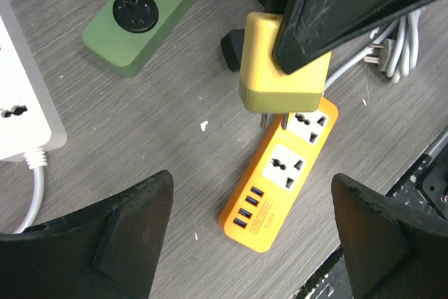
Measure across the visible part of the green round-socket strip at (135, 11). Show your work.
True span: about 3.6 cm
Endpoints: (113, 11), (158, 11)
Span in pixels = 158 - 113 = 45 px
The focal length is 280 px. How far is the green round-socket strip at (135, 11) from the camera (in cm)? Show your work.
Depth = focal length * true span / span in pixels = 280 * 3.6 / 45 = 22.4 cm
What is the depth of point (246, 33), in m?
0.129
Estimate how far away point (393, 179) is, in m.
0.327
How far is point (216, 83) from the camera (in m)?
0.281
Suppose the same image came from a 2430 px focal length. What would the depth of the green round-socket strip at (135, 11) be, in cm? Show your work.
Depth = focal length * true span / span in pixels = 2430 * 3.6 / 45 = 194.4 cm
